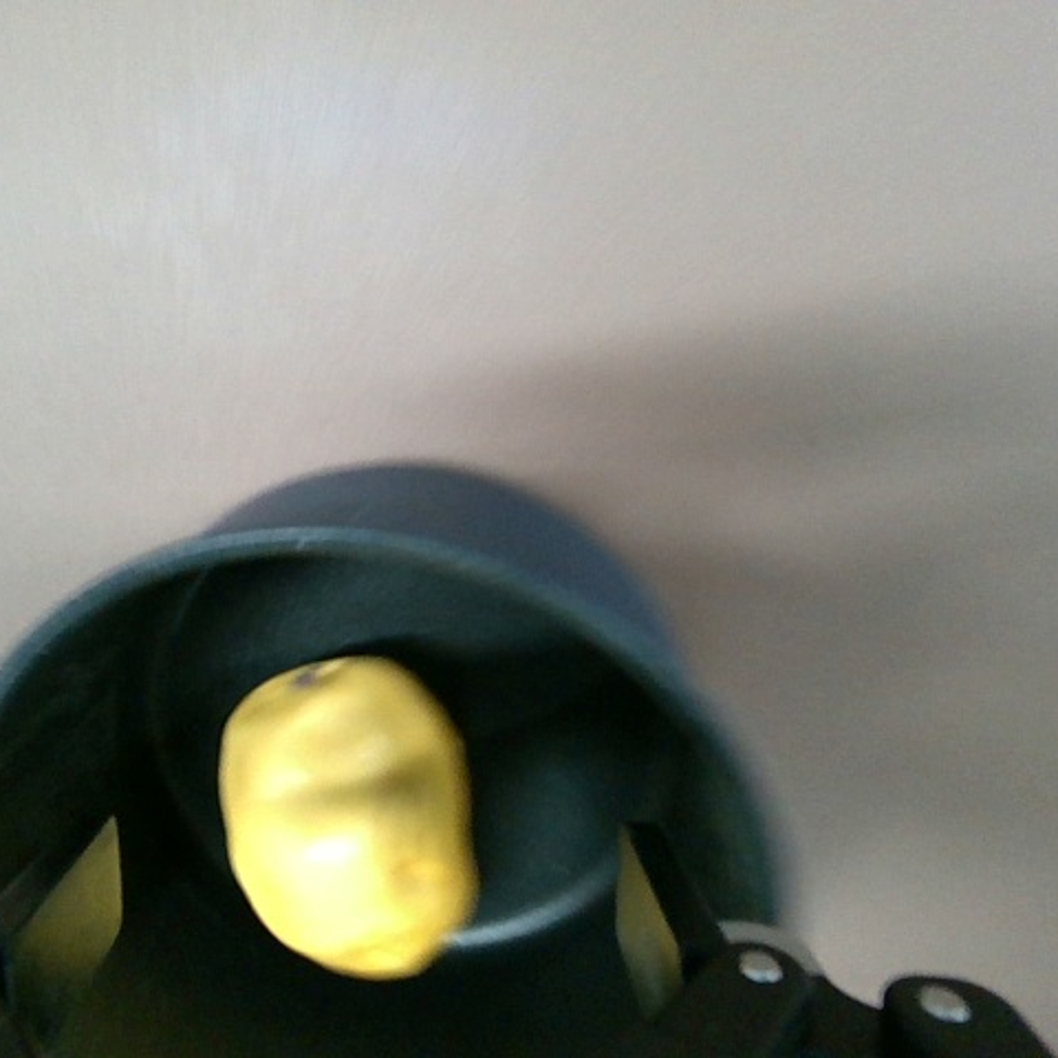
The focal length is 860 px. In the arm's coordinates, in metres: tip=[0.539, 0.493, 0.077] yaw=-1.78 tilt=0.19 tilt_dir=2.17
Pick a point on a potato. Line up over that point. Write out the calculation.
Potato: pixel (349, 812)
Spot straight below the gripper: (405, 751)
Gap right in the picture: about -0.011 m
Gap up in the picture: about -0.009 m
Picture right, in the arm's axes = (cos(yaw), sin(yaw)) = (cos(-1.78), sin(-1.78)) = (-0.208, -0.978)
Picture up, in the arm's axes = (-sin(yaw), cos(yaw)) = (0.978, -0.208)
Move = gap right * picture right + gap up * picture up = -0.011 * (-0.208, -0.978) + (-0.009) * (0.978, -0.208) = (-0.007, 0.013) m
Target = tip + move = (0.539, 0.493) + (-0.007, 0.013) = (0.532, 0.506) m
Length of the move = sqrt((-0.007)^2 + 0.013^2) = 0.015 m
Lined up already (within 0.02 m)? 0.015 < 0.02, so yes
